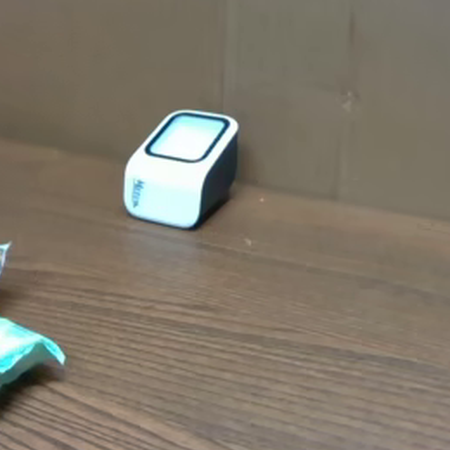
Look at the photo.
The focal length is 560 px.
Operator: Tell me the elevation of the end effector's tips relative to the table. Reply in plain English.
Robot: To bring its tips level with the table, the hand must descend 18.7 centimeters.
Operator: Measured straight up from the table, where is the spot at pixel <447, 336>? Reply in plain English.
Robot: Relative to the table, the height of the spot at pixel <447, 336> is 0.0 centimeters.
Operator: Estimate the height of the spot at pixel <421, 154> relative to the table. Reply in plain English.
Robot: Relative to the table, the height of the spot at pixel <421, 154> is 6.9 centimeters.
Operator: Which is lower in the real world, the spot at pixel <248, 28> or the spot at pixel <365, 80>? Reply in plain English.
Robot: Of the spot at pixel <248, 28> and the spot at pixel <365, 80>, the spot at pixel <365, 80> is lower.
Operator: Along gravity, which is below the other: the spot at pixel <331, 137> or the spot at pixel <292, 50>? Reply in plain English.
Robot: The one that's lower is the spot at pixel <331, 137>.
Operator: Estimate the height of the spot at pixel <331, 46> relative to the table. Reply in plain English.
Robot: Relative to the table, the height of the spot at pixel <331, 46> is 17.0 centimeters.
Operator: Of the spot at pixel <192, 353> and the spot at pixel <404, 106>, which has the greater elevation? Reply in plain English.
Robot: Of the spot at pixel <192, 353> and the spot at pixel <404, 106>, the spot at pixel <404, 106> is higher.
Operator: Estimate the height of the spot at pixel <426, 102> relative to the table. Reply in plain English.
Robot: The spot at pixel <426, 102> is 12.4 centimeters above the table.
